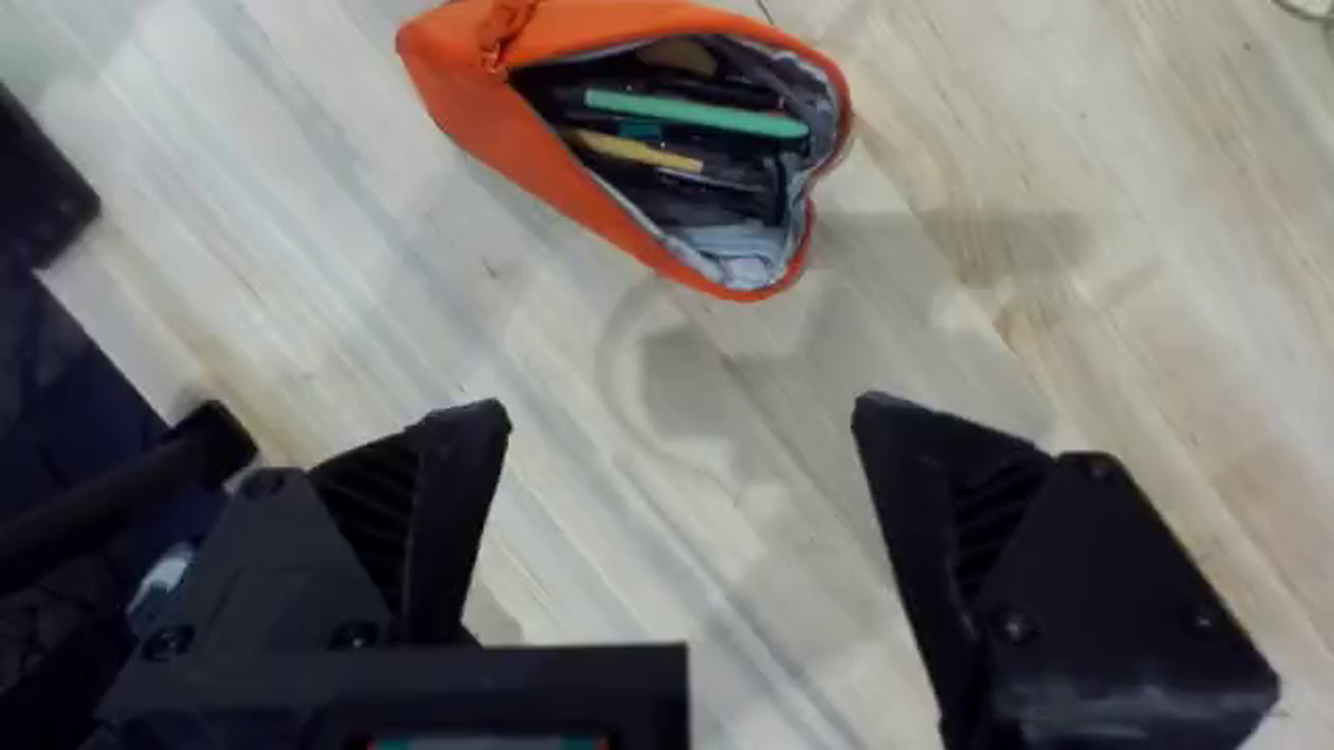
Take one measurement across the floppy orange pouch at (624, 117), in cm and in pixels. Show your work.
Physical size ≈ 21.5 cm
Endpoints: (398, 35), (811, 185)
Size in the image = √((811 - 398)² + (185 - 35)²) = 439 px
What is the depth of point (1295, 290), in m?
0.406
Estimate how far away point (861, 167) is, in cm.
41.6
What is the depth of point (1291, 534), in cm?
43.4
